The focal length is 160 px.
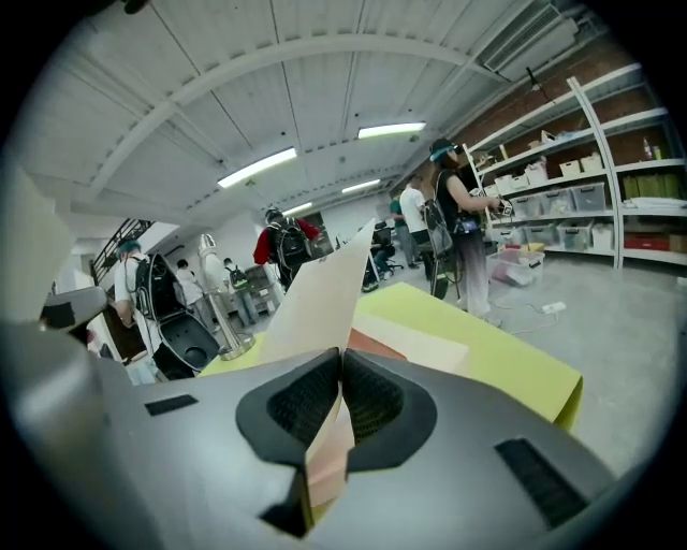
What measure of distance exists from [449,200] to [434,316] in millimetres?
998

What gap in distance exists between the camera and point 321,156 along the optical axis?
9.522 ft

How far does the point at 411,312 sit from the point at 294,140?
2.973m

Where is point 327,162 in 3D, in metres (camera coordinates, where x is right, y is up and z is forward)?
(-0.350, 2.445, 3.254)

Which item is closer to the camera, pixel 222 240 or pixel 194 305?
pixel 194 305

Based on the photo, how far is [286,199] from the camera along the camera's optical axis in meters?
4.441

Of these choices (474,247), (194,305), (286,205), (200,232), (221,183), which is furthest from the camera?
(286,205)

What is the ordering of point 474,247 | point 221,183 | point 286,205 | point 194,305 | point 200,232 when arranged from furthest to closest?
point 286,205, point 200,232, point 194,305, point 221,183, point 474,247

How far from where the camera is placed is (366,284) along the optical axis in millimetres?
2982

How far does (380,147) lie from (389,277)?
300.7 centimetres

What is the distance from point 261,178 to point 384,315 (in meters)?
3.627

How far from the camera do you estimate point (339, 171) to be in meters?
3.882

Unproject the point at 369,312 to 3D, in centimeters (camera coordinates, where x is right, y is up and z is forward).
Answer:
(8.8, -13.6, 52.8)

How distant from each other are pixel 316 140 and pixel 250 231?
2769 mm

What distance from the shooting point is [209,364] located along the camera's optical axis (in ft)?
1.493

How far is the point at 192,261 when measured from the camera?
3541 mm

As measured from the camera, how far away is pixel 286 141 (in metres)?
2.087

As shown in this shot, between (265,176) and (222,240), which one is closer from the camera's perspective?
(265,176)

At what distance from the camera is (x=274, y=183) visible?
3.262 meters

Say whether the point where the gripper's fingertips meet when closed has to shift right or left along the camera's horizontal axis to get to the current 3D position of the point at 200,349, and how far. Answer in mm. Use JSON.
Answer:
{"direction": "left", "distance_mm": 886}

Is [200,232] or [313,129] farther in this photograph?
[200,232]

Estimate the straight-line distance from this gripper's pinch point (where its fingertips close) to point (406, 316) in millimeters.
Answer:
373

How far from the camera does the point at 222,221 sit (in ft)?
12.085

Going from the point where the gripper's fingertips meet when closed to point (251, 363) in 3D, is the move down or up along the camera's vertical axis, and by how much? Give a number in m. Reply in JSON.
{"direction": "down", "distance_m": 0.231}

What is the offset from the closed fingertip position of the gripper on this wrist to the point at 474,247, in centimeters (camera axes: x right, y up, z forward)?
(92.5, 21.9, 84.1)

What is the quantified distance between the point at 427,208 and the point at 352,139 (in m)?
2.593

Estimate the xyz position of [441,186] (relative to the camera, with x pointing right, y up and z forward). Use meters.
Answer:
(0.696, 0.602, 0.972)
